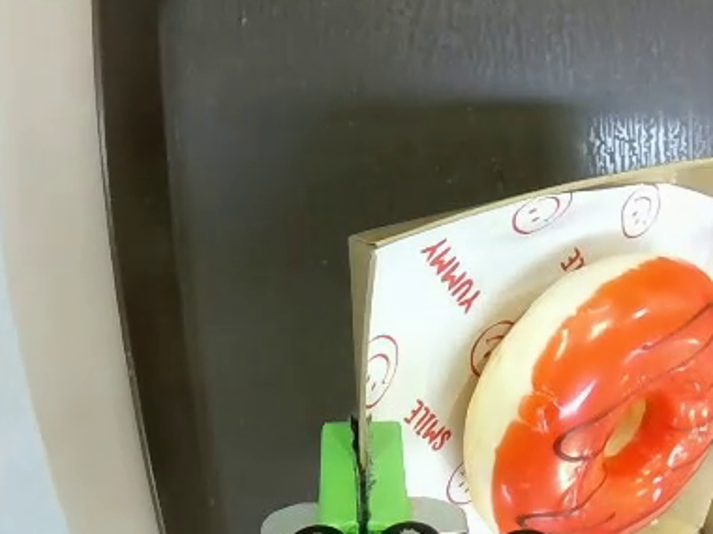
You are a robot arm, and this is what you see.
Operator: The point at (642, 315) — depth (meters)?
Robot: 0.151 m from the camera.
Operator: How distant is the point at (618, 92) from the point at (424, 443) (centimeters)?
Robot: About 17.2 cm.
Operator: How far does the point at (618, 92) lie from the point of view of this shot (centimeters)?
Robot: About 25.3 cm from the camera.
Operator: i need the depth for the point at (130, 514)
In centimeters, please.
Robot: 32.8 cm, roughly.
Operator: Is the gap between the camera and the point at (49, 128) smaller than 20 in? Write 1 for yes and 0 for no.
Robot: 1
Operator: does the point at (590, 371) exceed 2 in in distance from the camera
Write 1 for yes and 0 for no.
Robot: 1
